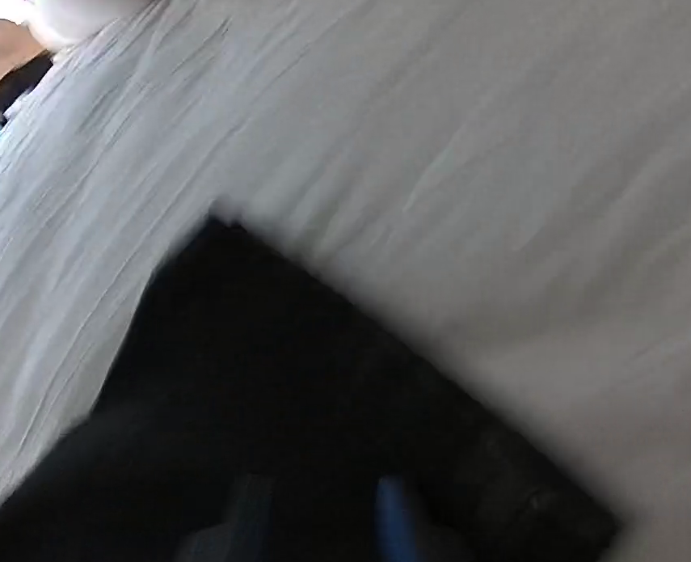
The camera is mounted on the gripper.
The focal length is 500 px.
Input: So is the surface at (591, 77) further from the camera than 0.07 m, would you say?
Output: Yep
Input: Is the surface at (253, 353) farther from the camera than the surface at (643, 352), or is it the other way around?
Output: The surface at (253, 353)
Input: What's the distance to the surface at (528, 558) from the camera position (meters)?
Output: 0.084 m
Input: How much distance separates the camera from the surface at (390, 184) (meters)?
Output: 0.160 m
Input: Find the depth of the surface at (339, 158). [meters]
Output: 0.180 m
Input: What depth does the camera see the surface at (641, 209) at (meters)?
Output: 0.116 m
